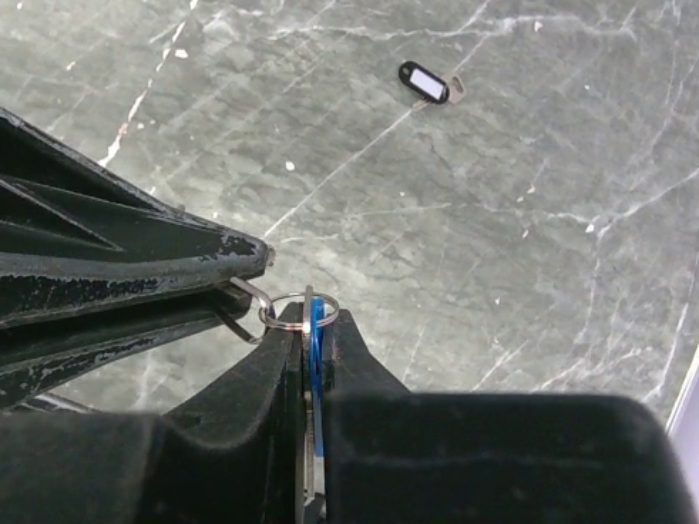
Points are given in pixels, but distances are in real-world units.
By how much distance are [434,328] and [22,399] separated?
39.7cm

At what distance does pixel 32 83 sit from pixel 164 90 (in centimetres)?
8.5

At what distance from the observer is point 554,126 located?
0.515m

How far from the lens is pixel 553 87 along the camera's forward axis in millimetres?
512

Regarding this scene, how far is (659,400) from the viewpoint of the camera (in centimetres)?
58.8

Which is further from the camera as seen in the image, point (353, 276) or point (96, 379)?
point (353, 276)

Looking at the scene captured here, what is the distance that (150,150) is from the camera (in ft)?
1.298

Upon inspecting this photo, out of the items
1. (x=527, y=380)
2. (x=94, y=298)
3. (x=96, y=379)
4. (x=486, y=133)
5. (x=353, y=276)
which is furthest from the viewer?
(x=527, y=380)

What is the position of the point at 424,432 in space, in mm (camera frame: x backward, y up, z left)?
(-41, -12, -5)

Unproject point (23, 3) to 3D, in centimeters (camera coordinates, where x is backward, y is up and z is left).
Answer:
(-36.1, 17.1, 21.6)

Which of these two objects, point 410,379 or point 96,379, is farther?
point 410,379

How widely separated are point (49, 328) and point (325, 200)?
335 mm

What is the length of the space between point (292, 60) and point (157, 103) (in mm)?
107

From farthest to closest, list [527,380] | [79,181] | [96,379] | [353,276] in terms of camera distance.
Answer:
[527,380], [353,276], [96,379], [79,181]

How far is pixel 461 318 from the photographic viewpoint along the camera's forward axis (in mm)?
495

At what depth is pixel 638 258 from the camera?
22.17 inches

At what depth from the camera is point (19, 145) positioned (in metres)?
0.135

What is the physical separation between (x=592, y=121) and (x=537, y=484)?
559 mm

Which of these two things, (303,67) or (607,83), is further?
(607,83)

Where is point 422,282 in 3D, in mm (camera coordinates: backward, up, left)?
(-479, -17, -62)

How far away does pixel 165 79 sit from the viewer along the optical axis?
15.57 inches

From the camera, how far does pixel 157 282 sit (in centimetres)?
12.4

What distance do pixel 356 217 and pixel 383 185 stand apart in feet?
0.115
